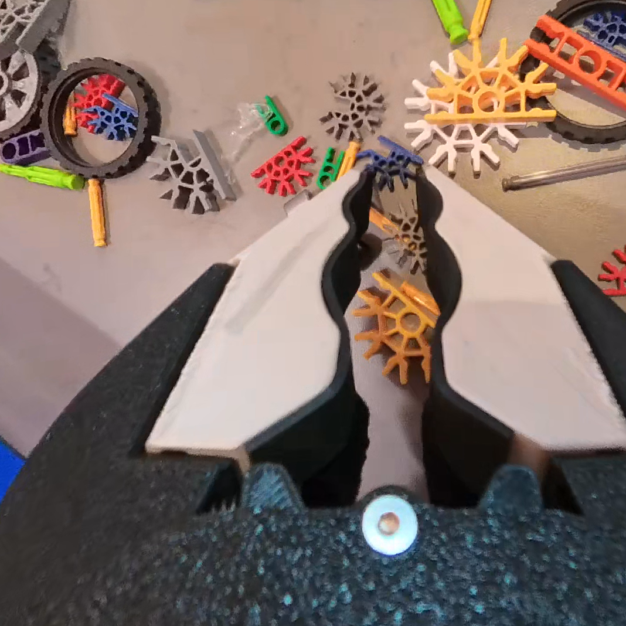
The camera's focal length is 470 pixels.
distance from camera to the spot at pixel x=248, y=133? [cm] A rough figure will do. 16 cm.
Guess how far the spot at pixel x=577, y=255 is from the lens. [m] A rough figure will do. 0.13 m.
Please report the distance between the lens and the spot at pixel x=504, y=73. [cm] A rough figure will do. 12 cm.
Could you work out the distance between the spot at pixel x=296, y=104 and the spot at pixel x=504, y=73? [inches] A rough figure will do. 3 in.
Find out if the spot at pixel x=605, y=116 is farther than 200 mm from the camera No.
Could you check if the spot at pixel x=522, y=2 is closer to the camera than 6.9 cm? No.
